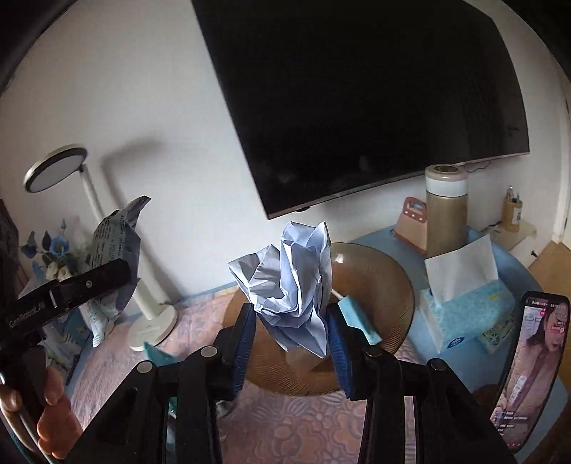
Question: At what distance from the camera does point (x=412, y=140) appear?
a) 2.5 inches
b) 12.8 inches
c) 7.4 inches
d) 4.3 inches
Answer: b) 12.8 inches

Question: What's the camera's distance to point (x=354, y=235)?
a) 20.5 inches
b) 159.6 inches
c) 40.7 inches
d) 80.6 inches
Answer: a) 20.5 inches

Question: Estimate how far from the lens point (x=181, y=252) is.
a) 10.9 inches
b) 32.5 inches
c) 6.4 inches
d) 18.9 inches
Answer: d) 18.9 inches

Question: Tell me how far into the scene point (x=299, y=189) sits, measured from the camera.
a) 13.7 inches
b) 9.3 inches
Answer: a) 13.7 inches

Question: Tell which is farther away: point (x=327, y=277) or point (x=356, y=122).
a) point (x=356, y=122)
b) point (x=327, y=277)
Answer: a) point (x=356, y=122)

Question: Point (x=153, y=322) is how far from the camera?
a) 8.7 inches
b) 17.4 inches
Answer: b) 17.4 inches

